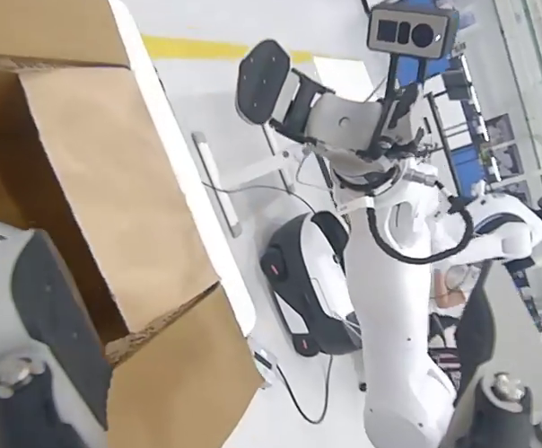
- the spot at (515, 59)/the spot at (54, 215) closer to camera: the spot at (54, 215)
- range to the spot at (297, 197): 266 cm
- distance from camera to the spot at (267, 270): 210 cm
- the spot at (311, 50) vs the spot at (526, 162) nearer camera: the spot at (311, 50)
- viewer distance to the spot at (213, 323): 43 cm
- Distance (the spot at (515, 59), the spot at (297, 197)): 588 cm
